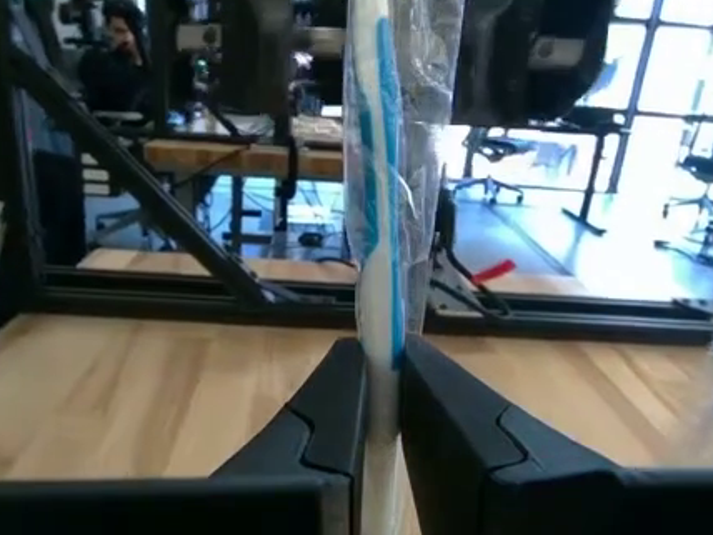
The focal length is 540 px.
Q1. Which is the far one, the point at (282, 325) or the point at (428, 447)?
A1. point at (282, 325)

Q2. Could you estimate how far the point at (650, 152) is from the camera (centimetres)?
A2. 418.8

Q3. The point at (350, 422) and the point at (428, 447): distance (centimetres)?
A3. 1.8

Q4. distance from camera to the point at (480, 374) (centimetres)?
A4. 46.1

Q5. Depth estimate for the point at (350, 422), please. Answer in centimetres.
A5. 6.9

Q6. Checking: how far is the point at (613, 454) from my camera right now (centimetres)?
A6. 37.8

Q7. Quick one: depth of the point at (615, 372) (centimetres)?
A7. 48.5

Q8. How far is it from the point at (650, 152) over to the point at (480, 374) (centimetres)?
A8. 440.0

